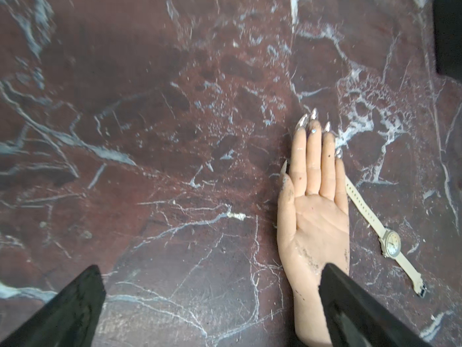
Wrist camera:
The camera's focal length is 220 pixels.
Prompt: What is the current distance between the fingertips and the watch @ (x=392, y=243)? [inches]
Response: Approx. 12.6 in.

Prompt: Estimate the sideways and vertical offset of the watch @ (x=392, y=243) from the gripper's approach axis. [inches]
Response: Right: 9.5 in, down: 5.9 in.

